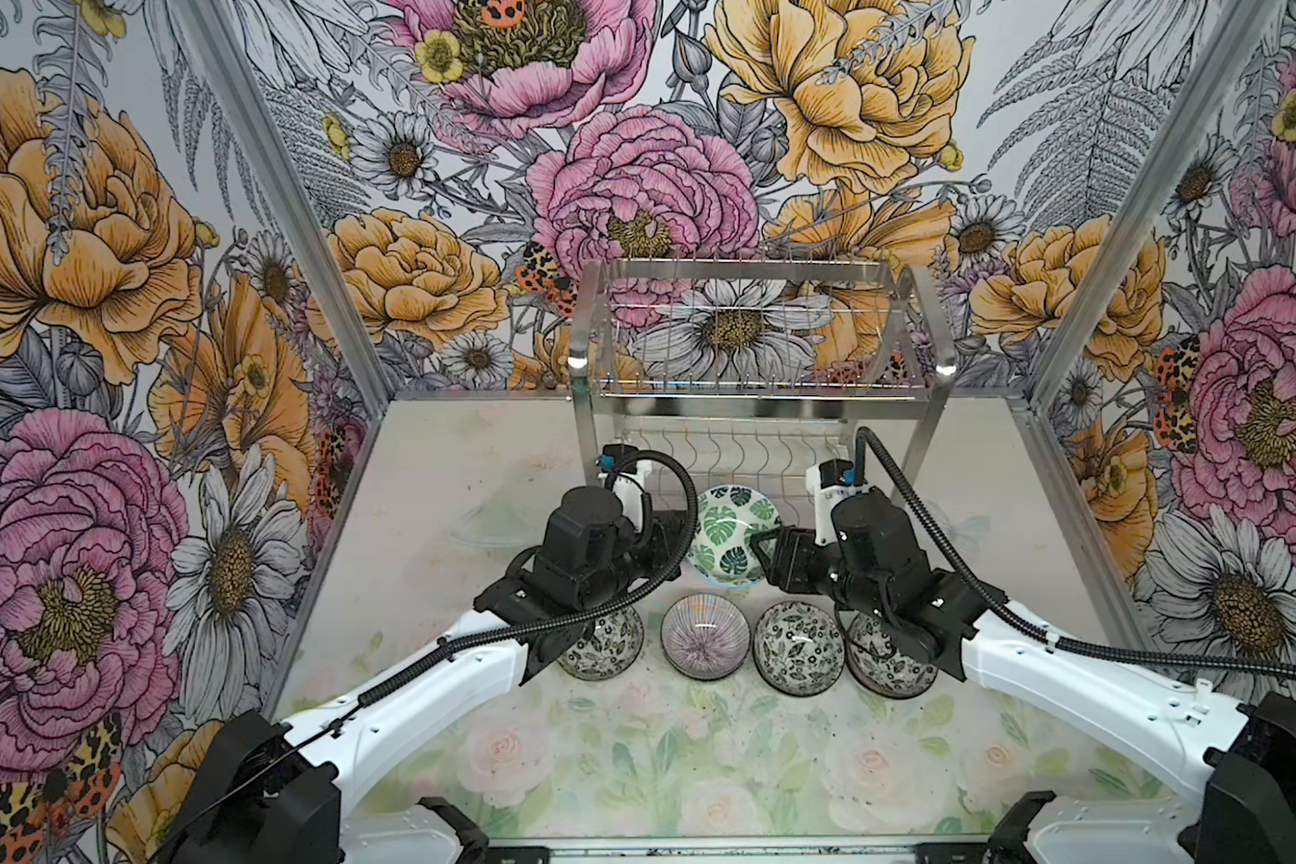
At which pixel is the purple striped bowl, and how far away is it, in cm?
(704, 636), 91.3 cm
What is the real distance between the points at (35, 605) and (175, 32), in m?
0.616
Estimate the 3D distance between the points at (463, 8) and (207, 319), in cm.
47.0
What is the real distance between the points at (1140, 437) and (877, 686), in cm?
55.3
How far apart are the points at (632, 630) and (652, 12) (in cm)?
75.5
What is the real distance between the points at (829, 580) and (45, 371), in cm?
73.9
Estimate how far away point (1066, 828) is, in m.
0.615
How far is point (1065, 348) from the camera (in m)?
1.183
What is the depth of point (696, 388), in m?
1.266
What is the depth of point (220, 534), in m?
0.834
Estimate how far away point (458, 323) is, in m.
1.145
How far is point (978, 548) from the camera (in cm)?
104.3
